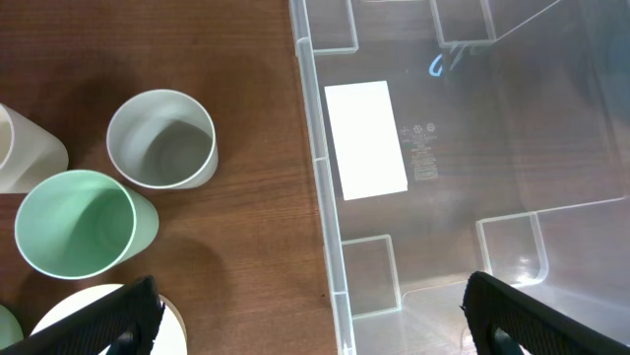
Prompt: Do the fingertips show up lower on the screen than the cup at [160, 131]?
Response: yes

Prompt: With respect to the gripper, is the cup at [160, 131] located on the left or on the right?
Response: left

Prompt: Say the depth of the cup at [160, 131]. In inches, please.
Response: 12

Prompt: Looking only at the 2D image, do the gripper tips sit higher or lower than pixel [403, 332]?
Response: higher

